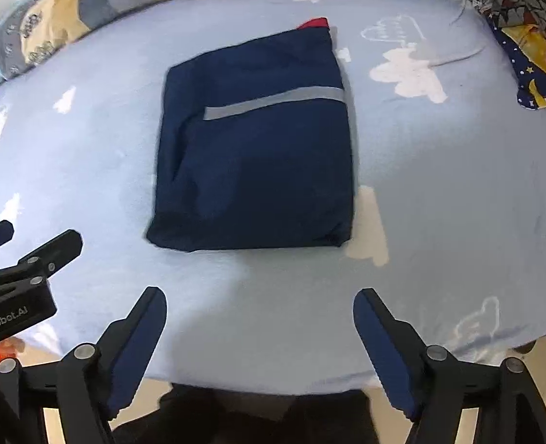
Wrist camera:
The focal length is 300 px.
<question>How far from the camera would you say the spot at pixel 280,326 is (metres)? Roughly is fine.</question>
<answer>Estimated at 0.36 metres.</answer>
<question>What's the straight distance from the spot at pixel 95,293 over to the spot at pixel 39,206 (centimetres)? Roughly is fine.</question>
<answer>Best guess: 25 centimetres.</answer>
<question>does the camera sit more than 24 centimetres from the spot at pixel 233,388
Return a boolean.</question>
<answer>true</answer>
